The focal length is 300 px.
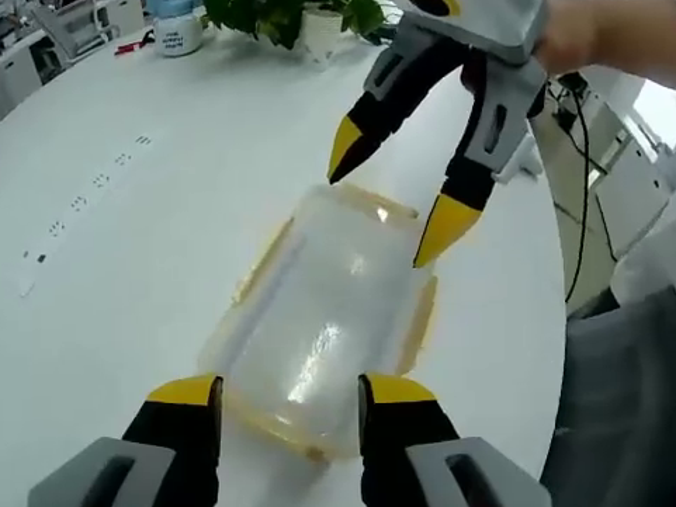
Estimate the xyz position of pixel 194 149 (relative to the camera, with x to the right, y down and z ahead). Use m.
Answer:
(-0.175, -0.128, 0.321)

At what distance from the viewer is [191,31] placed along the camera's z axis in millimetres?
449

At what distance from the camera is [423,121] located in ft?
1.430

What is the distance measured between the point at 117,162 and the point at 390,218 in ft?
1.135

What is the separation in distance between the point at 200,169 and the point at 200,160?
0.015 meters

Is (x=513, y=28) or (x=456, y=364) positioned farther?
(x=456, y=364)

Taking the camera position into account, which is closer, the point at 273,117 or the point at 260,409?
the point at 260,409

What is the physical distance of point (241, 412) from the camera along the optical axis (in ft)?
0.626

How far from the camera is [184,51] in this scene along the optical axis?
47.1cm

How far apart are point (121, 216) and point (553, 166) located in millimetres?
2969

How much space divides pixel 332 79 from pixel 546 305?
0.486 metres

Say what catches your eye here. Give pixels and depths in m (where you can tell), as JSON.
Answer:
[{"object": "blue-and-white mug", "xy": [177, 21], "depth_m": 0.411}, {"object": "grey chair", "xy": [645, 417]}, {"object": "white table", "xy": [69, 263], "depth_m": 0.214}, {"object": "clear plastic container", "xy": [328, 312]}]

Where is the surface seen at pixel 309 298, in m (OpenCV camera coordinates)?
(-0.023, 0.038, 0.250)

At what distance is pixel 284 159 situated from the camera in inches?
13.12

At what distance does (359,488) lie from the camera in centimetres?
17.4

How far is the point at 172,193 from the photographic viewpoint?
0.281m

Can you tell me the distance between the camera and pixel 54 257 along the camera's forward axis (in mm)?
211

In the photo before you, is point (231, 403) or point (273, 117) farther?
point (273, 117)
